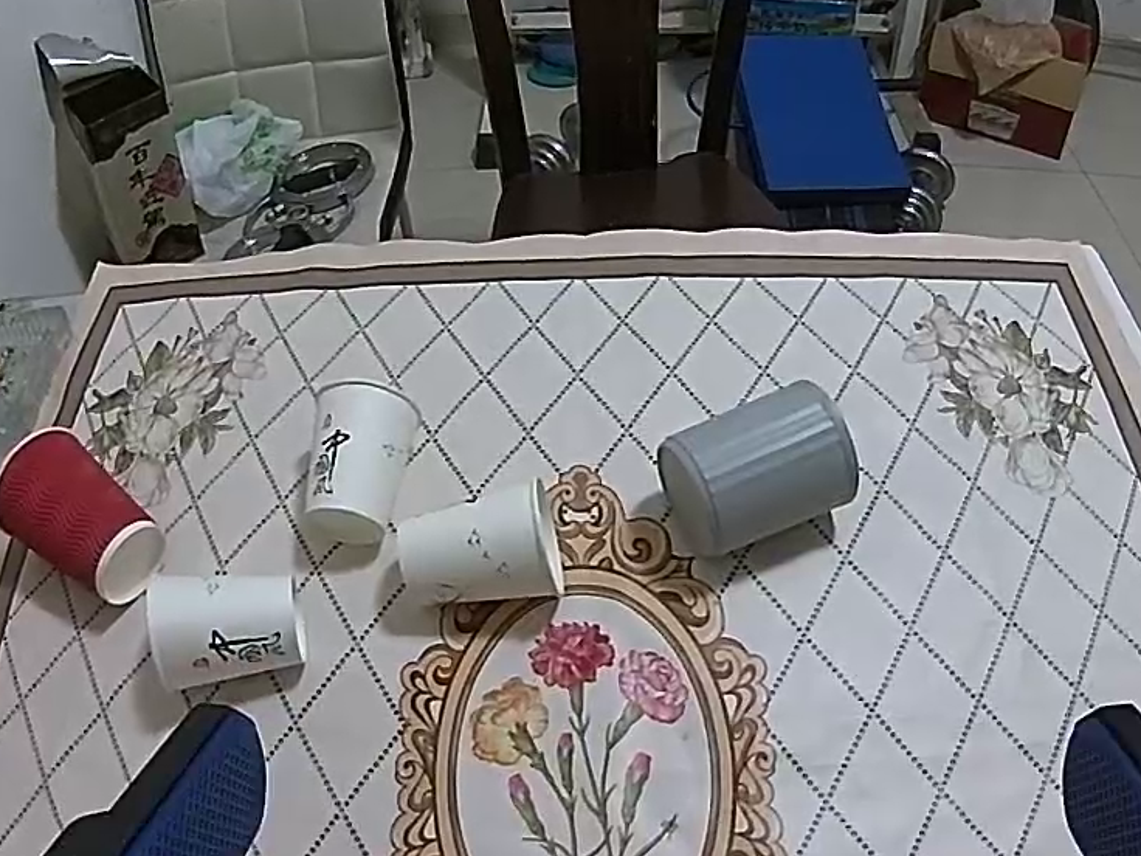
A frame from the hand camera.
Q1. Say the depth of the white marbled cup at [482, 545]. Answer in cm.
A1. 54 cm

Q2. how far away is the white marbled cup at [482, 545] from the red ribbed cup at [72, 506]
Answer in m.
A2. 0.28 m

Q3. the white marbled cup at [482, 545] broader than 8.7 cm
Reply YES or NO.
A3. NO

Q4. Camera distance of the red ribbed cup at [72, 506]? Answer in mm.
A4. 530 mm

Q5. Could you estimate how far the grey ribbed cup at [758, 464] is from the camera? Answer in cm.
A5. 56 cm

